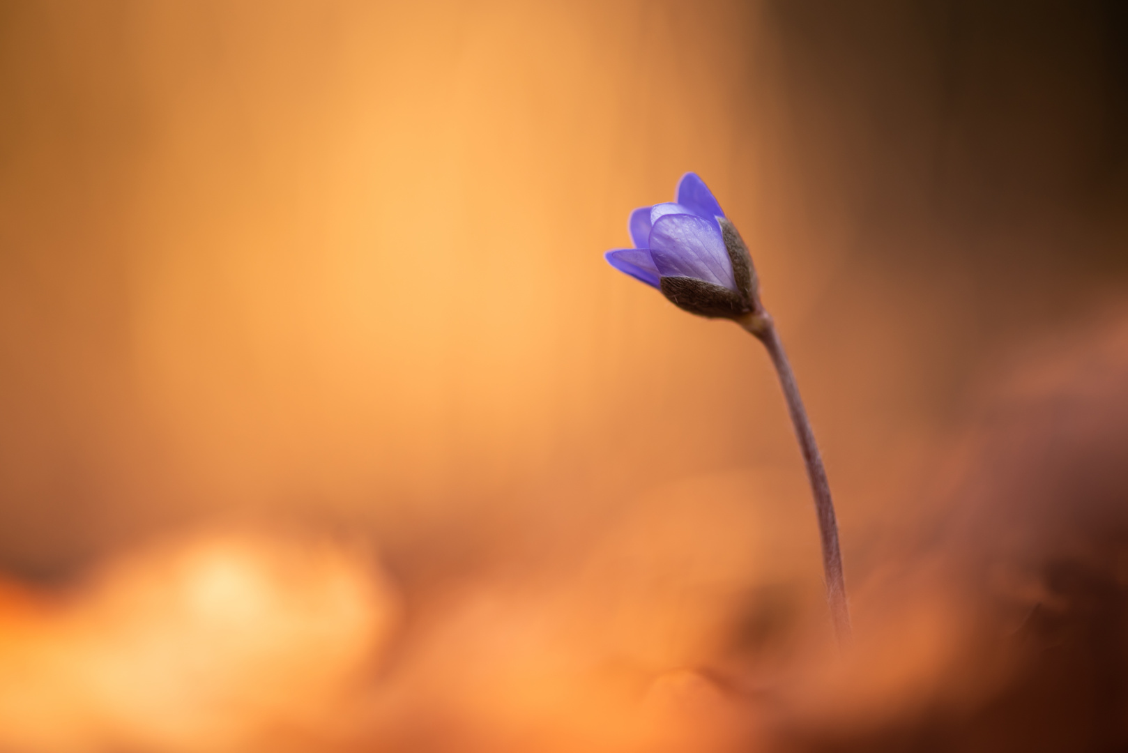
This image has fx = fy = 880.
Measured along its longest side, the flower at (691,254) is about 15 mm.
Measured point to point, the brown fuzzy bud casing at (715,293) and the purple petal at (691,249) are 5 mm apart.
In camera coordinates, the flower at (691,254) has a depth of 87 mm.
